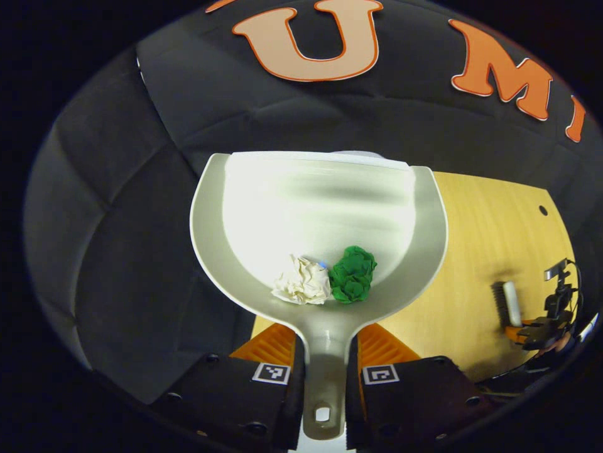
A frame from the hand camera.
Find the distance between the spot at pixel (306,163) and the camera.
Roughly 17.1 cm.

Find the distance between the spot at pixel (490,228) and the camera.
Roughly 38.2 cm.

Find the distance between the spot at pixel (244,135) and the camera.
Roughly 51.0 cm.

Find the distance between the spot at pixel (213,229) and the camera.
Roughly 15.7 cm.

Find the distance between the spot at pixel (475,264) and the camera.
Roughly 35.1 cm.

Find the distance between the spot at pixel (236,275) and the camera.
Roughly 14.7 cm.

